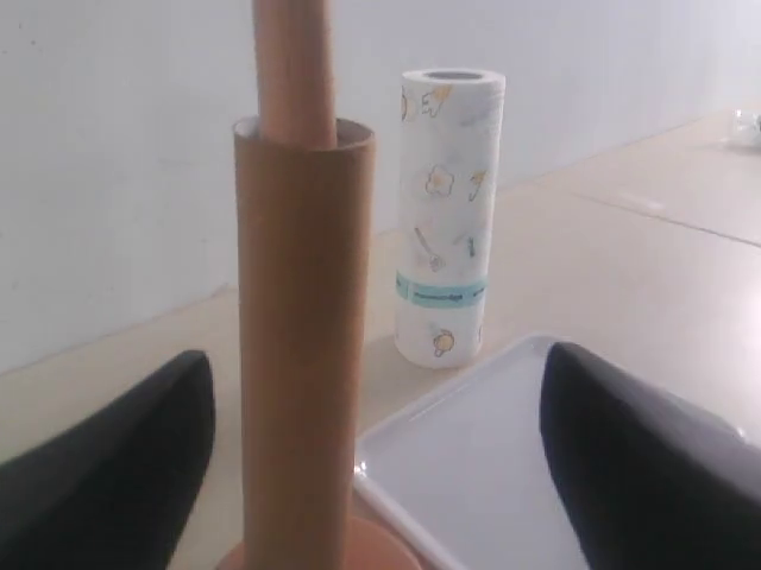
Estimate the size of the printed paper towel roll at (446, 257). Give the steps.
True size ≈ 25.3 cm
Edges: (442, 366), (454, 70)
Size in pixels = √((454 − 442)² + (366 − 70)²) = 296 px
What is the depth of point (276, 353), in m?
0.211
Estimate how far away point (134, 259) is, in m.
0.555
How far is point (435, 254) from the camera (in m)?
0.480
